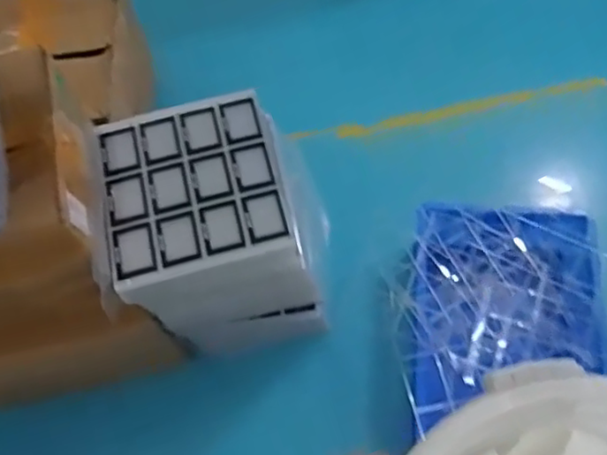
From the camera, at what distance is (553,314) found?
1168 mm

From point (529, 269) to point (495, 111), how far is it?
0.614m

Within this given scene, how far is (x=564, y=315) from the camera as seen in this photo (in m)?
1.168

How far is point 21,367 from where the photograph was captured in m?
1.218

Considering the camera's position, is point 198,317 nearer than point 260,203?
No

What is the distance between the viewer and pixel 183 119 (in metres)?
1.096

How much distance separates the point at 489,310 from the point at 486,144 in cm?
69.8

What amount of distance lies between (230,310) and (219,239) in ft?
0.673

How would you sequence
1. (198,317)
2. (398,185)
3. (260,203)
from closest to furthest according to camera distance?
(260,203)
(198,317)
(398,185)

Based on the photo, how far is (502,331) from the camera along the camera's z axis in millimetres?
1178

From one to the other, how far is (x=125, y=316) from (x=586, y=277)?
850mm

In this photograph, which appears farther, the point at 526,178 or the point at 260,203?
the point at 526,178

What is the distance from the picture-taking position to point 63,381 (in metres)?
1.279

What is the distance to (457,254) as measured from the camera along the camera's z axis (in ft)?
4.044

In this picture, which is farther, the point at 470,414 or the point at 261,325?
the point at 261,325

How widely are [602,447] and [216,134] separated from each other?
2.452ft

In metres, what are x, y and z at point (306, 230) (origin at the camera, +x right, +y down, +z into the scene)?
(0.007, 0.005, 1.293)

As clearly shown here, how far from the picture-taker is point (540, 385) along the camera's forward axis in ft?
2.380

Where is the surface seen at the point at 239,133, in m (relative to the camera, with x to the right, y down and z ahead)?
(-0.106, -0.159, 1.080)

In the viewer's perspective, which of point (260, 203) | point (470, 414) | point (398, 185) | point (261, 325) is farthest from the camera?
point (398, 185)

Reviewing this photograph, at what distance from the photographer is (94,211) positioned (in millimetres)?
1041

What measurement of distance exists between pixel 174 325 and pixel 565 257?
0.756m

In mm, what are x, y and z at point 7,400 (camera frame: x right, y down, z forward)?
(-564, 331, 1267)
